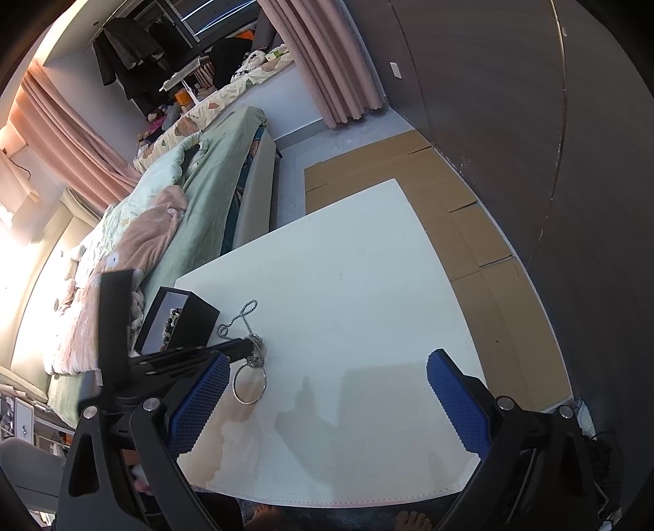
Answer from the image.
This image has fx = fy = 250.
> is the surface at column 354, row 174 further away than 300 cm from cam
no
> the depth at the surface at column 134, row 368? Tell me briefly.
Roughly 13.6 cm.
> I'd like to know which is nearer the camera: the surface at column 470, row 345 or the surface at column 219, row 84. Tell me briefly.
Pretty sure it's the surface at column 470, row 345.
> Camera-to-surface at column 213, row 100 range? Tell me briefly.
Roughly 125.5 cm from the viewpoint.
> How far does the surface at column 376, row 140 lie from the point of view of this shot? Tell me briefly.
It's about 124.4 cm away.
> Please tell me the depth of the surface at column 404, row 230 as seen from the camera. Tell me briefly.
It's 27.6 cm away.
